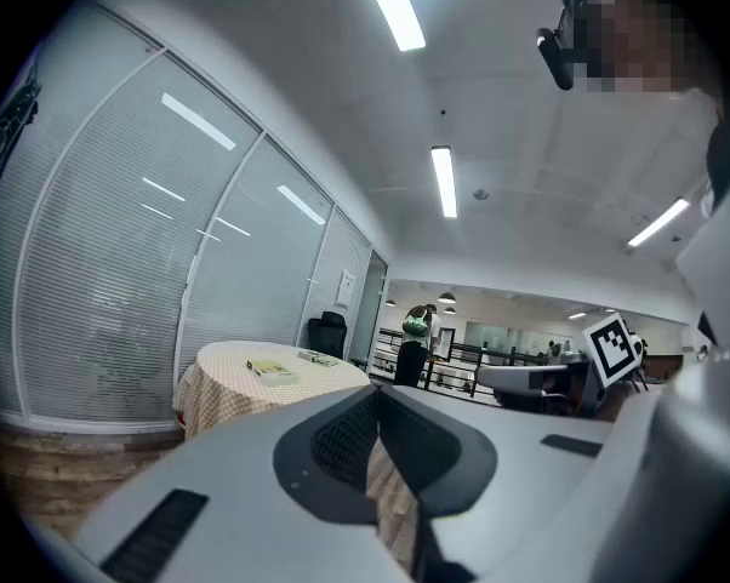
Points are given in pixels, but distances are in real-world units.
Q: Tell me the distance between pixel column 432, row 361 and pixel column 277, row 394.
A: Roughly 2.52 m
Q: Tell me the distance between pixel column 467, row 268 and pixel column 275, row 338.
A: Roughly 3.28 m
Q: Tell me the distance between pixel column 358, row 304 and pixel column 478, row 249.
A: Roughly 2.49 m
Q: Taking 1.4 m as the threshold, is pixel column 343, row 312 beyond it from the camera? (Y/N)
A: Y
